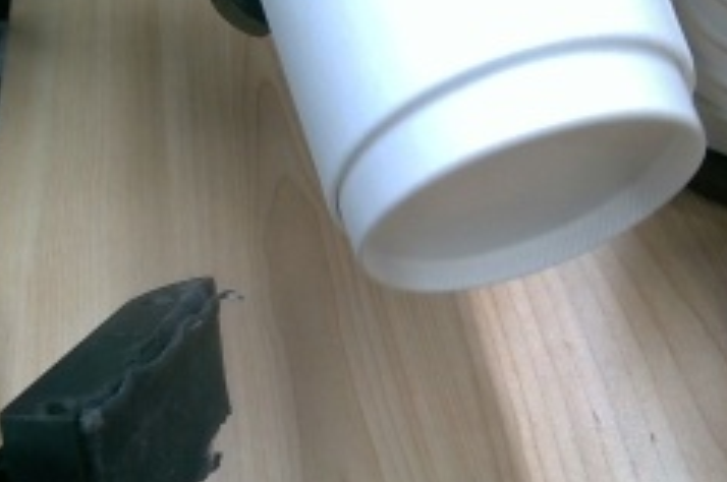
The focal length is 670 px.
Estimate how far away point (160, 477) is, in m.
0.075
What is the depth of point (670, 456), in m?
0.197
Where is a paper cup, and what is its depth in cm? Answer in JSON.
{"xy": [487, 62], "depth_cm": 8.7}
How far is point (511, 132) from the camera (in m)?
0.087
